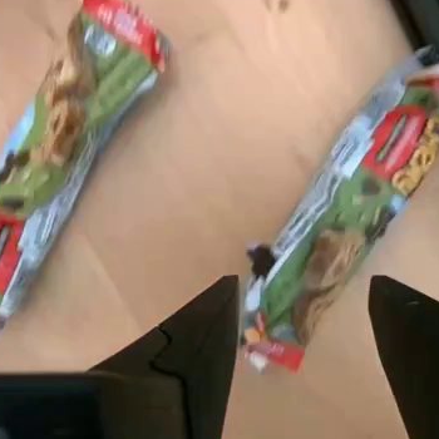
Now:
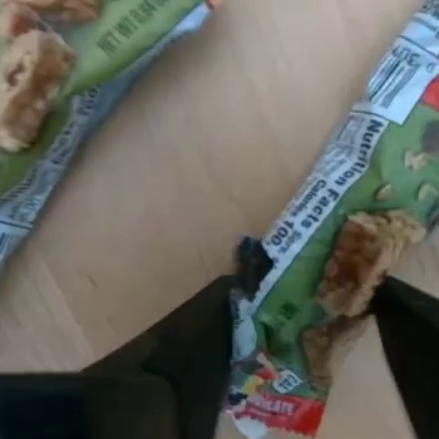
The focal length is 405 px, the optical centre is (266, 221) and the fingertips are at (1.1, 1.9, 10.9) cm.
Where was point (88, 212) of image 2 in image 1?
[108, 200]
